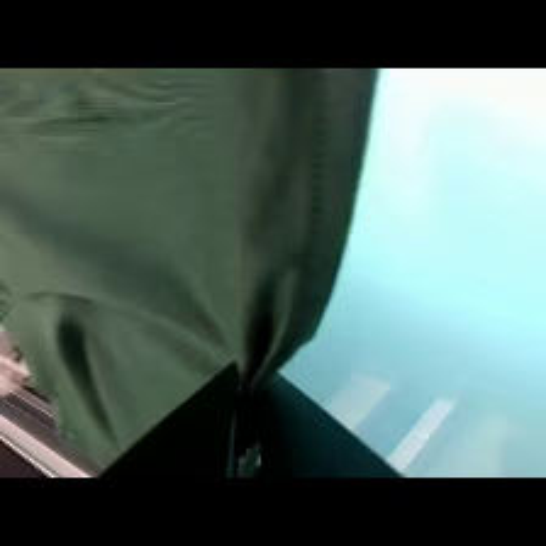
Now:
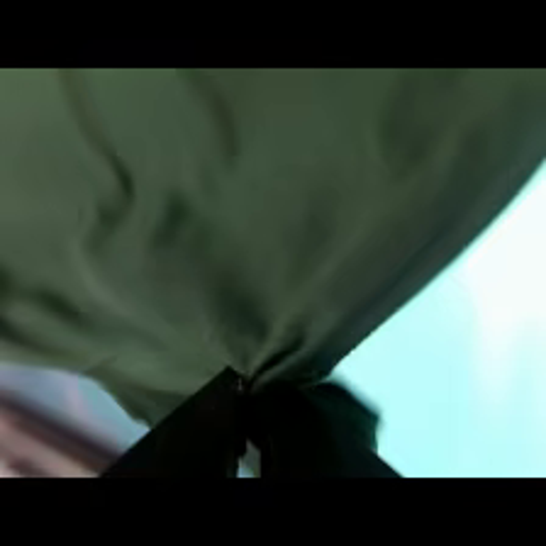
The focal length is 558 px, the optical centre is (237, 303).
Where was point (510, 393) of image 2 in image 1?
[457, 239]
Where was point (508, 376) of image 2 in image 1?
[448, 210]
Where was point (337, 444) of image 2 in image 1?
on the gripper
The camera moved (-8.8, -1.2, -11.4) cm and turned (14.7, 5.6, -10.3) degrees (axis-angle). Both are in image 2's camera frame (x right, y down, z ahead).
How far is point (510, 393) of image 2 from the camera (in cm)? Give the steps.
Same point in image 1: (457, 239)
Lens distortion: small
Without the rotation = (457, 239) rotated by (-14.7, -5.6, 10.3) degrees = (393, 417)
Disparity in x = 393 - 510 = -117 px
Pixels from centre = 393 - 237 = 156 px
Depth = (focal length × move right - pixels from centre × move ahead) / disparity = (558 × (-8.8) - 156 × (-11.4)) / (-117) = (-4910.4 - (-1778.4)) / (-117) = -3132 / (-117) = 26.8 cm
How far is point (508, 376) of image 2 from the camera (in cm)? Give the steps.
Same point in image 1: (448, 210)
Lens distortion: small
Without the rotation = (448, 210) rotated by (-14.7, -5.6, 10.3) degrees = (387, 387)
Disparity in x = 387 - 508 = -121 px
Pixels from centre = 387 - 237 = 150 px
Depth = (focal length × move right - pixels from centre × move ahead) / disparity = (558 × (-8.8) - 150 × (-11.4)) / (-121) = (-4910.4 - (-1710)) / (-121) = -3200.4 / (-121) = 26.4 cm
